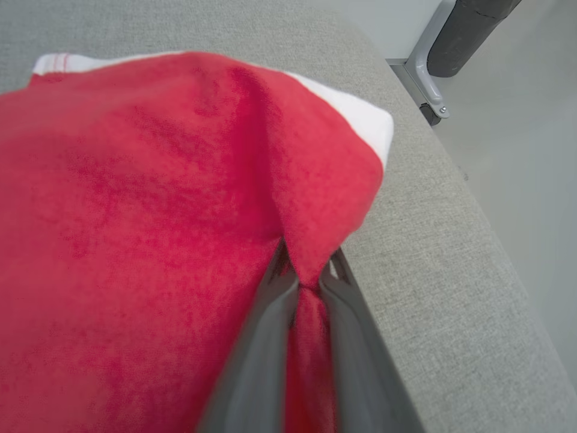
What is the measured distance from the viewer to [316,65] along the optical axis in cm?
23.0

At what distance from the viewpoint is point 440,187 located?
198 mm

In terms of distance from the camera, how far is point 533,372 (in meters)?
0.15

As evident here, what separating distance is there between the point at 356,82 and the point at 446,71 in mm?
842

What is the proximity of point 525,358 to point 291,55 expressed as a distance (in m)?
0.25

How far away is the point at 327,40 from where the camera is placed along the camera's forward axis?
0.26 meters

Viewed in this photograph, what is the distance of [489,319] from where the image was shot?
0.16 meters

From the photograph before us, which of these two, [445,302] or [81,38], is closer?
[445,302]

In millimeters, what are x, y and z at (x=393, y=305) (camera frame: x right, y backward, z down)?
(54, -152, 46)

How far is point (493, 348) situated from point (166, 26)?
0.29 meters

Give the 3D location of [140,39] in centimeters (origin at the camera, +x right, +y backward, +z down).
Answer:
(-9.8, -19.4, -11.7)

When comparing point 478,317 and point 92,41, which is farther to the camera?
point 92,41

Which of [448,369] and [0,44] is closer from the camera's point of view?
[448,369]

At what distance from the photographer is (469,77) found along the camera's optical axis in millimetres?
1030

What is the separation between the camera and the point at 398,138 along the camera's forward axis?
20.9 cm

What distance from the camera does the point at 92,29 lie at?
0.623ft

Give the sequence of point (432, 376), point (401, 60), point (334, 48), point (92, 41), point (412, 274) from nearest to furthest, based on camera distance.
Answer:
point (432, 376)
point (412, 274)
point (92, 41)
point (334, 48)
point (401, 60)

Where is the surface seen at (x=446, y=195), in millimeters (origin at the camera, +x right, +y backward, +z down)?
(107, -197, -14)

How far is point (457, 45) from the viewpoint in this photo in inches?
30.79

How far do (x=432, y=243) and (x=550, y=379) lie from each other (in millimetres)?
97

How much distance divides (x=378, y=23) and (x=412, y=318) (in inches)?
27.85

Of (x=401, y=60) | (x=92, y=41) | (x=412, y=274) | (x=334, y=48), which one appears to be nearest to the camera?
(x=412, y=274)
